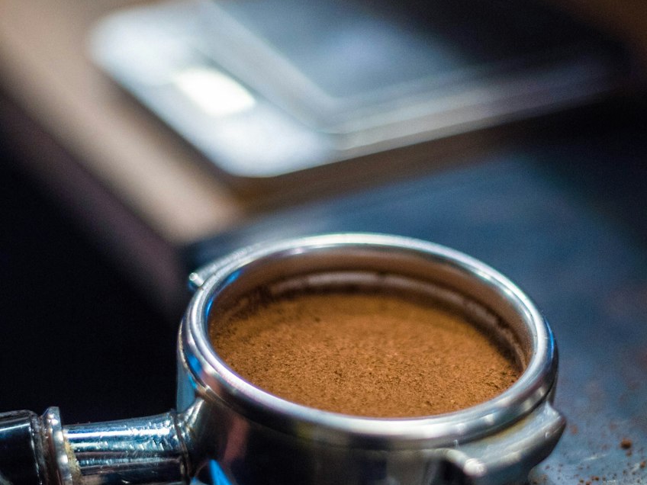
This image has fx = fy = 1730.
> What's the camera's distance to the blurred digital scale?
580 mm
